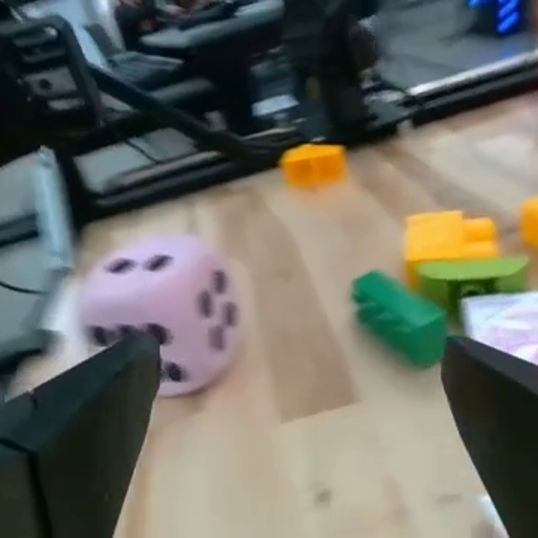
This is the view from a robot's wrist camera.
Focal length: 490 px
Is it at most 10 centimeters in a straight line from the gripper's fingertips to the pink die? No.
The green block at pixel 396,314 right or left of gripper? right
